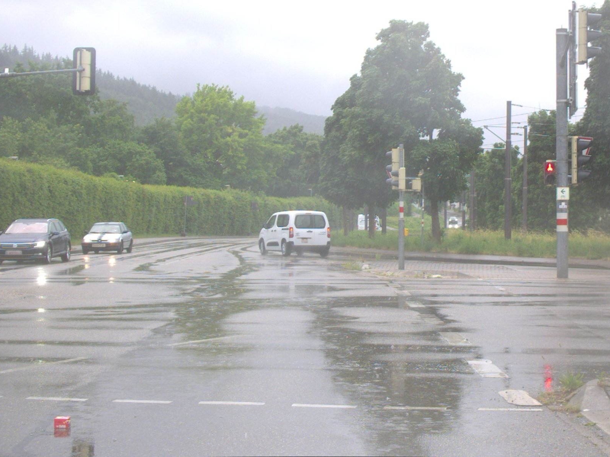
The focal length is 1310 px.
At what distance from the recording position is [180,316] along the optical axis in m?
19.0

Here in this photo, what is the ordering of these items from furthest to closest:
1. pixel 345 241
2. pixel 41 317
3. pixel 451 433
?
pixel 345 241
pixel 41 317
pixel 451 433

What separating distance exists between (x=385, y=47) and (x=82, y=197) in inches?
987

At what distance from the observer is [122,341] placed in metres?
15.5

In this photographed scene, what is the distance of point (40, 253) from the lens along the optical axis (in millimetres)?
41844

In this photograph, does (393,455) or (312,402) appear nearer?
(393,455)

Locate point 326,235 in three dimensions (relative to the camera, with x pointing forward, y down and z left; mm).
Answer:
(50098, 260, -847)

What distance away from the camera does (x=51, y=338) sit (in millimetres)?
15575

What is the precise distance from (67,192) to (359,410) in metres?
60.2

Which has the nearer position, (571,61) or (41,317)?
(41,317)

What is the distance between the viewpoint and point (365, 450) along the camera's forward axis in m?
8.01

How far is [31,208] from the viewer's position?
201 feet

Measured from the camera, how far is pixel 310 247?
50.1 meters

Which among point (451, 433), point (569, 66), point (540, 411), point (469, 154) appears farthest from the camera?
point (469, 154)

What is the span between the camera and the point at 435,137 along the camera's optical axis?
52653mm

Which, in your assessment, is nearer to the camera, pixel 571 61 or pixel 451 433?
pixel 451 433

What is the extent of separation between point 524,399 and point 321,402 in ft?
5.39

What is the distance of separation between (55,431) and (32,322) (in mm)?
9116

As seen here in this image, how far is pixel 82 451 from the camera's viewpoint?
8.26 metres

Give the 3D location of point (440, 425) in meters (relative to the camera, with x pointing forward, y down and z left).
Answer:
(9.23, 1.38, -0.96)

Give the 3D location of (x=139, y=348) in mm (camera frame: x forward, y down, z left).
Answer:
(14419, 1318, 1822)

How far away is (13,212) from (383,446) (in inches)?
2020

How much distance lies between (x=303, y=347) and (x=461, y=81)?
39.8 m
